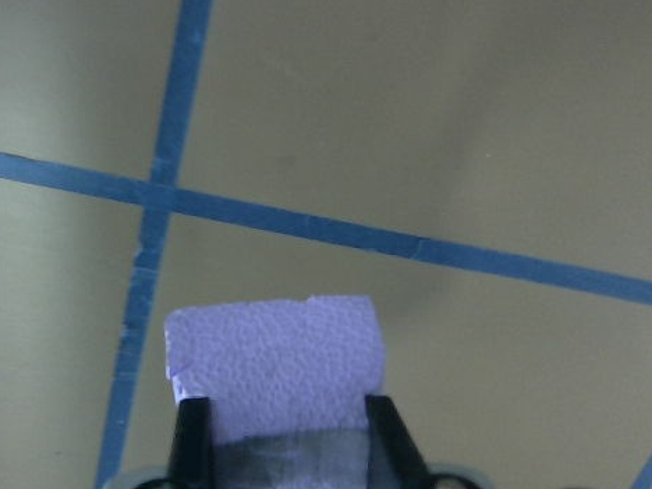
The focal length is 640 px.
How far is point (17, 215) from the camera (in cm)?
23.6
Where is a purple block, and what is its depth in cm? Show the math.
Pixel: (283, 367)
Edges: (169, 378), (383, 360)
Size in pixels = √((383 - 169)² + (378 - 360)²) = 215 px
True size ≈ 5.5 cm
Depth = focal length · true size / size in pixels = 640 · 5.5 / 215 = 16.4 cm
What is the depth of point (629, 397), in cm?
27.8
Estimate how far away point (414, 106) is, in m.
0.222
